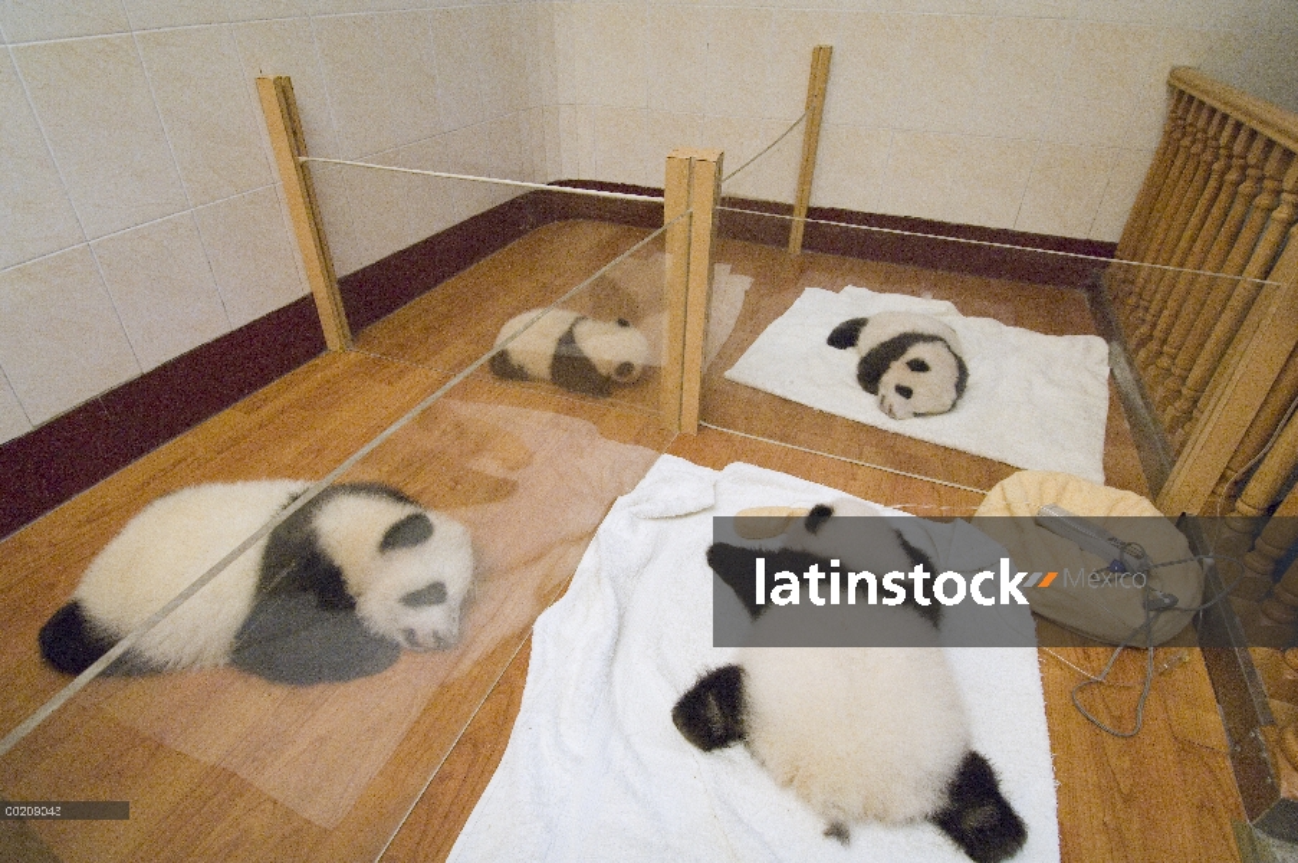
Which is nearer to the camera, would you say: the clear plastic partition at <956, 350> or the grey plastic device at <1094, 540>?
Answer: grey plastic device
Would the white fleece mat at <993, 404> be more than 0.8m from the camera in this shot?
Answer: yes
The spot at pixel <301, 279>: less than 1m from camera?
Answer: no
camera to the spot at pixel <1070, 427> distance pls
(in metres) No need to be exact.
Answer: 1.7
Which is at a greater distance from the camera, the spot at pixel <595, 30> or the spot at pixel <532, 576>?
Answer: spot at pixel <595, 30>
Calculate the distance from the grey plastic device at <1094, 540> to the white fleece mat at <993, 404>. (in metres) No need to be exact.
Answer: 0.5
